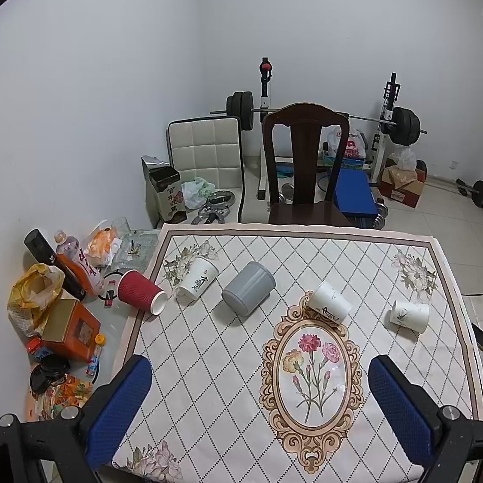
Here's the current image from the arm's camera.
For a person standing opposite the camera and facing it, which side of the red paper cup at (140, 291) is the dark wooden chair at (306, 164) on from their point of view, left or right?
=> left
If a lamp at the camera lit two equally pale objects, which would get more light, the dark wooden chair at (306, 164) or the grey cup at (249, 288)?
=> the grey cup
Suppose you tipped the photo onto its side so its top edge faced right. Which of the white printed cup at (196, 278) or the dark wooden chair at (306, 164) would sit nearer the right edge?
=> the dark wooden chair
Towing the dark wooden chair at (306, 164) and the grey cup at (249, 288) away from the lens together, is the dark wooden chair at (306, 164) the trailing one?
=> no
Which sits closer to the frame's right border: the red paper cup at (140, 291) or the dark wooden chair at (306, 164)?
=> the dark wooden chair
